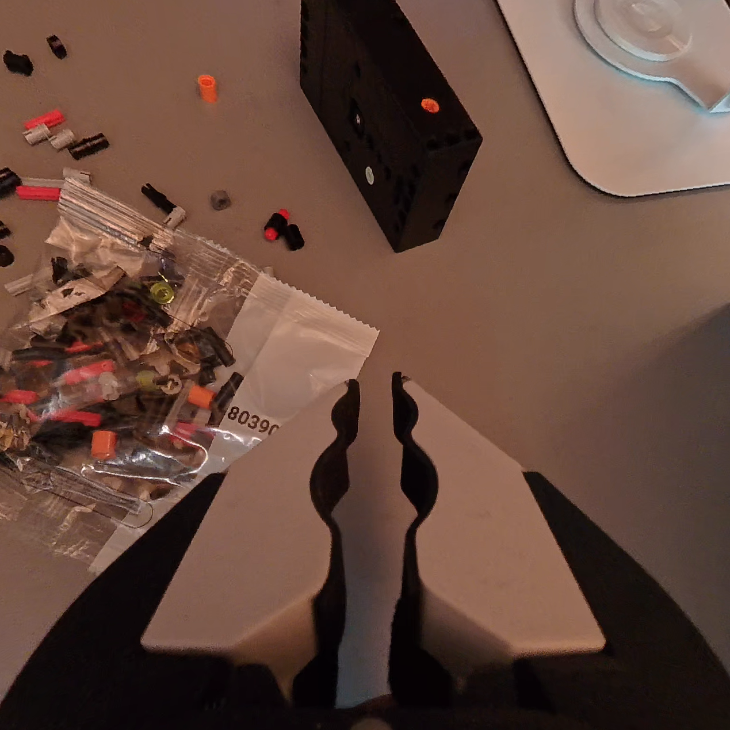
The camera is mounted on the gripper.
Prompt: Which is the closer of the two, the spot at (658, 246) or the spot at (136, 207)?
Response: Between the spot at (658, 246) and the spot at (136, 207), the one that comes first in depth is the spot at (136, 207).

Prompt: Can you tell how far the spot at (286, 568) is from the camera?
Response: Relative to the camera, the spot at (286, 568) sits at a depth of 7.0 cm.

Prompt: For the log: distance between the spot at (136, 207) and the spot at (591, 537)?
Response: Straight-line distance, the spot at (136, 207) to the spot at (591, 537): 21.6 cm.

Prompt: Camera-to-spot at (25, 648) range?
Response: The distance between the lens and the spot at (25, 648) is 14.1 cm.

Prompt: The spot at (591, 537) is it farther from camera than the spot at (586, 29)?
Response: No.

